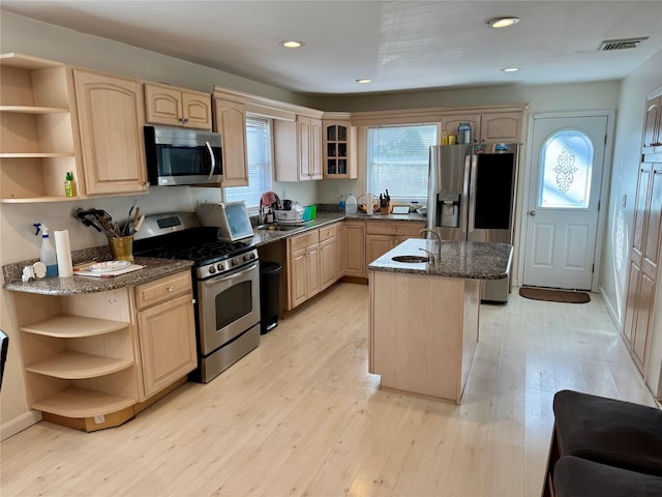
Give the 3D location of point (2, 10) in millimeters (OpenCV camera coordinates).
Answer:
(-1762, -1274, 2377)

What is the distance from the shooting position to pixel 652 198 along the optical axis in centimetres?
323

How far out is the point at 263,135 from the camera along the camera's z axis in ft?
16.0

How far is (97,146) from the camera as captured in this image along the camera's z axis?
2.63 meters

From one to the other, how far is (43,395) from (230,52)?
2.68 metres

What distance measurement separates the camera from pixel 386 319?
9.63 feet

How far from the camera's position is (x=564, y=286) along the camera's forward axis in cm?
538

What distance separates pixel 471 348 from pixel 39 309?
2.92 m

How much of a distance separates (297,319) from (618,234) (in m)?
3.33

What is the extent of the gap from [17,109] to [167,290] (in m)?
1.25

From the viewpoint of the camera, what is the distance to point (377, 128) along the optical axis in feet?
19.3

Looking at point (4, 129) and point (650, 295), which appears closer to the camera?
point (4, 129)

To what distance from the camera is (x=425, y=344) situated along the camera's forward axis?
2863mm

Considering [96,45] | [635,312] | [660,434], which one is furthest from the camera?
[635,312]

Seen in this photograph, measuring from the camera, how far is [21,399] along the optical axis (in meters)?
2.61

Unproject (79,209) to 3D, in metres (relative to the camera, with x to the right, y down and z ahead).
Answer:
(-1.62, -0.25, 2.86)

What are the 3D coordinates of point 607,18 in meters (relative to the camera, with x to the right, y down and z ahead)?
(1.66, -1.38, 2.65)

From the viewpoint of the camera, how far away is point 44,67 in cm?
246

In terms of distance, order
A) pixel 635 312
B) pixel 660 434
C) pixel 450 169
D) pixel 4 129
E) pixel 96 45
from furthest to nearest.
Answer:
pixel 450 169, pixel 635 312, pixel 96 45, pixel 4 129, pixel 660 434

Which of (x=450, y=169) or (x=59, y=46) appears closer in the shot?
(x=59, y=46)

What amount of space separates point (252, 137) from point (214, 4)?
2362 mm

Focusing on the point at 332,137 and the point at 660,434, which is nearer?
the point at 660,434

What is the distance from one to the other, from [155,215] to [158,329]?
1.05m
